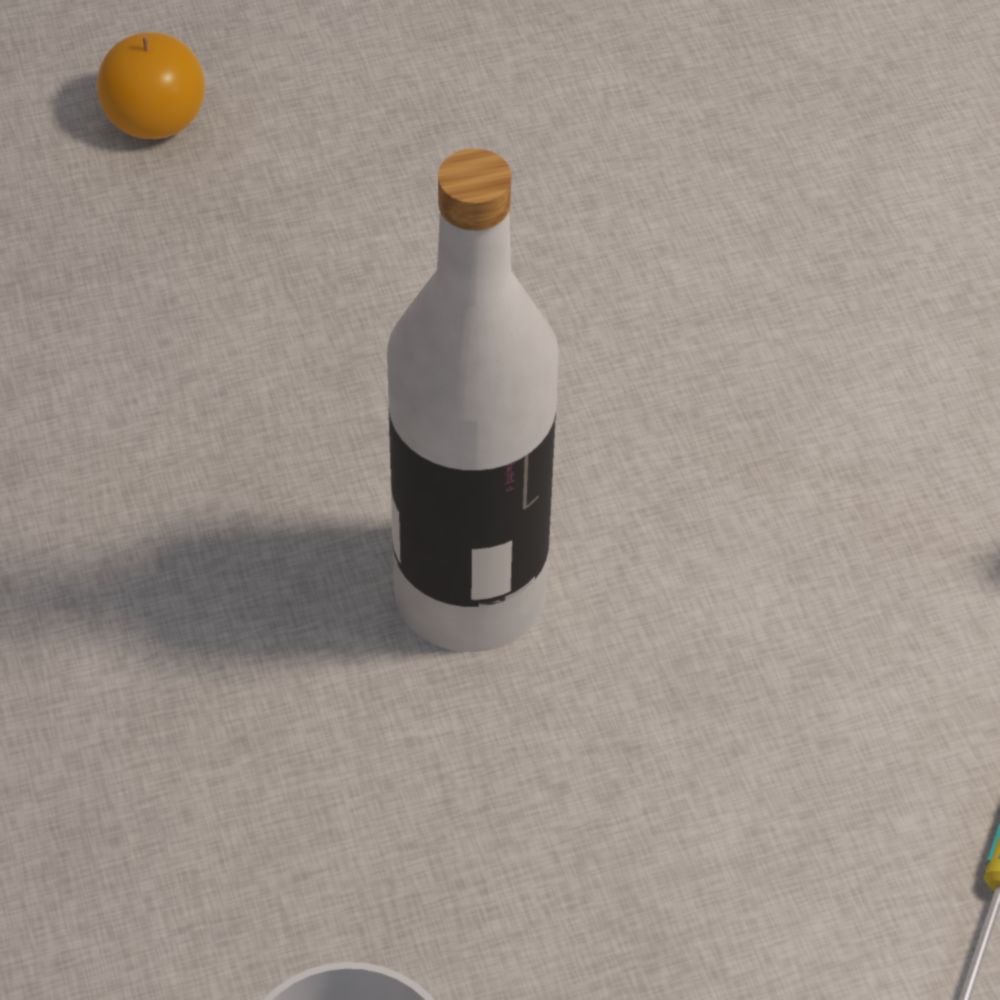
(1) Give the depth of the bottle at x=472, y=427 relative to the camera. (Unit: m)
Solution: Roughly 1.18m
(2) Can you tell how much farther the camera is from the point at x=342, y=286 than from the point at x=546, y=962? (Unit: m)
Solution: Roughly 0.23m
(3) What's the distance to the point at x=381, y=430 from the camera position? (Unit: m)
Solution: Roughly 1.41m
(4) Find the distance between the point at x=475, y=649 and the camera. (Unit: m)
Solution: Roughly 1.32m
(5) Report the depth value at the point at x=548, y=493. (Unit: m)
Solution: Roughly 1.26m
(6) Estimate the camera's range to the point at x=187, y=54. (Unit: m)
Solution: Roughly 1.50m
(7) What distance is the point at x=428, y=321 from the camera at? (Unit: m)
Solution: Roughly 1.16m
